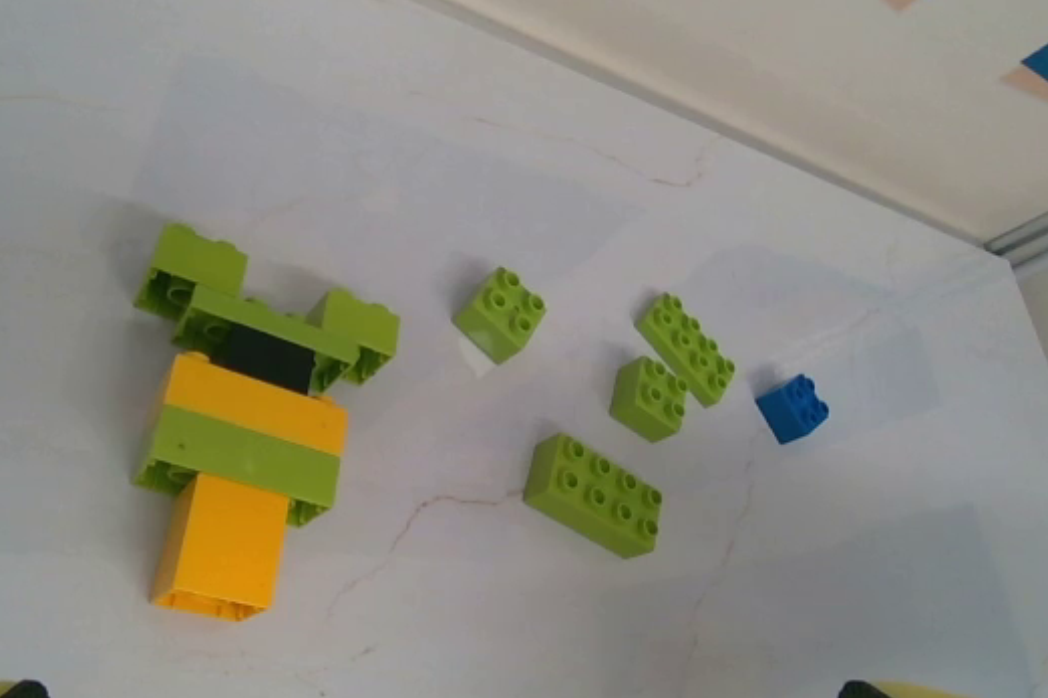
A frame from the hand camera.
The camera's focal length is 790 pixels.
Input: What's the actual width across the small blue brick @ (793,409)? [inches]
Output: Approx. 1.4 in
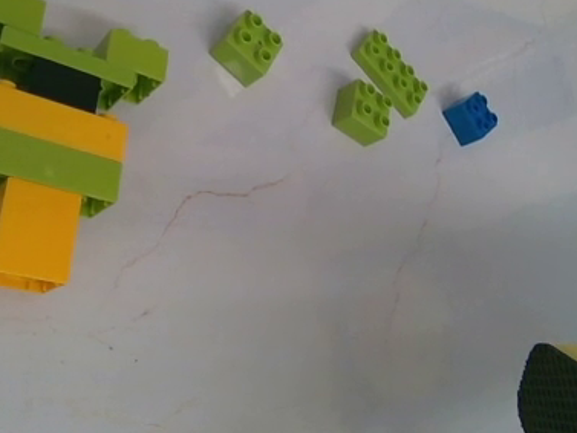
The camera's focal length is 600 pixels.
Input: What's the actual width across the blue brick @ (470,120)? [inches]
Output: Approx. 1.3 in
